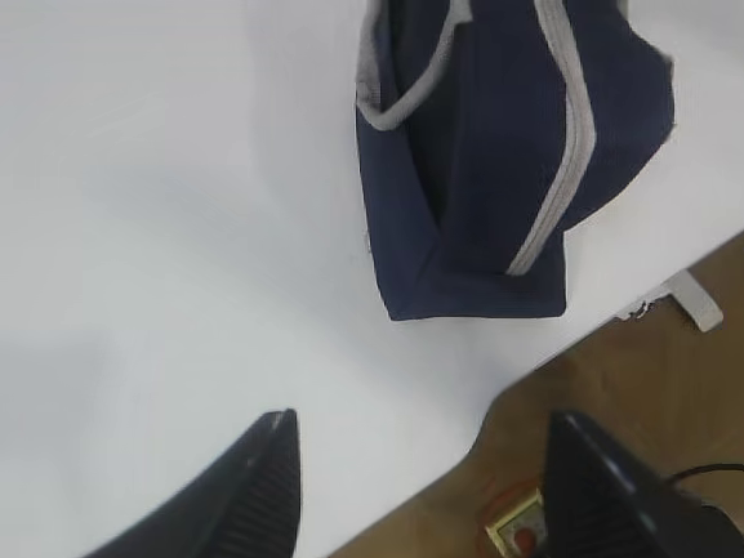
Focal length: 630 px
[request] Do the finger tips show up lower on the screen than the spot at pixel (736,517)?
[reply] no
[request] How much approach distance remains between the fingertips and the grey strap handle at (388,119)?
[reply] 29cm
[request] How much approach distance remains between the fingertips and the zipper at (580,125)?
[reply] 21cm
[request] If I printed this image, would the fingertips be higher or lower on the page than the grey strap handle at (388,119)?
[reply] lower
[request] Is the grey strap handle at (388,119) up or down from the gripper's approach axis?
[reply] up
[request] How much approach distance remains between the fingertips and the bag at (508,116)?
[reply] 21cm
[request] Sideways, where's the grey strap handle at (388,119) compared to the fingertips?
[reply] left: 2cm
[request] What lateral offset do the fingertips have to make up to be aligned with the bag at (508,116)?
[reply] right: 4cm
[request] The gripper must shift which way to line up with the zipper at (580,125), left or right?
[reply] right
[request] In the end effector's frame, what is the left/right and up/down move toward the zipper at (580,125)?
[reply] right: 8cm, up: 4cm
